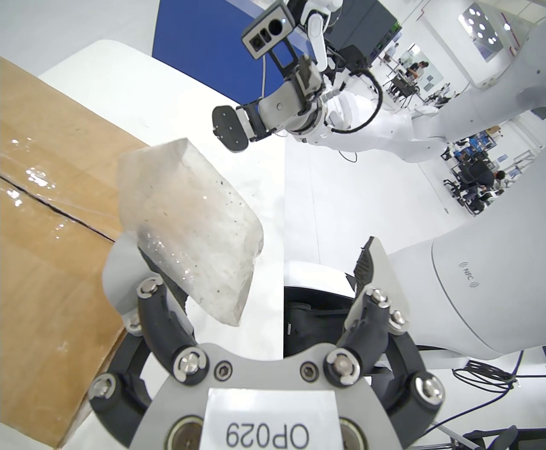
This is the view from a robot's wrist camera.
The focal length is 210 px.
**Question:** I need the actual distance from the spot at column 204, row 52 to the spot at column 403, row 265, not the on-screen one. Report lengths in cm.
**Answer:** Roughly 103.0 centimeters

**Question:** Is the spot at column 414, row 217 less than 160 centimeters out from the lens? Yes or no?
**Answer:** No

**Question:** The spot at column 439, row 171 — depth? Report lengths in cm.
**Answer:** Roughly 464.6 centimeters

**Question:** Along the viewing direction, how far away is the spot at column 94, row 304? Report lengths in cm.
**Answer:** Roughly 13.3 centimeters

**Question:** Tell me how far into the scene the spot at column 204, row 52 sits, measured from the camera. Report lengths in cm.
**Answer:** Roughly 79.5 centimeters

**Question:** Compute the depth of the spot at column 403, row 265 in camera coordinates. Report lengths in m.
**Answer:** Roughly 0.383 meters

